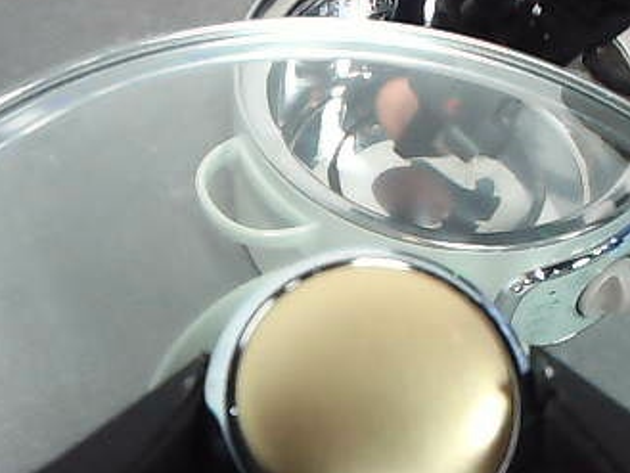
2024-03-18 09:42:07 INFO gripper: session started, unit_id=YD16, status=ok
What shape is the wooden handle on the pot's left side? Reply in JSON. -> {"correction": "The handle on the pot's left side is not wooden; it is pale green like the pot.", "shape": "loop"}
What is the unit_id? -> YD16
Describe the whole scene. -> A transparent lid with a metal rim and a gold-topped knob fills much of the view, with dark gripper parts on either side of the knob. Through the glass, a pale green pot with a reflective silver interior sits on a grey surface. Some dark and shiny items are partly visible at the top edge.
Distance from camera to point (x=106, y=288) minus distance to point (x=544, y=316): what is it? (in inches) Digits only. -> 3.7
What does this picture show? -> A clear glass lid with a round gold-coloured knob is held in front of a pale green pot with a shiny metal interior.
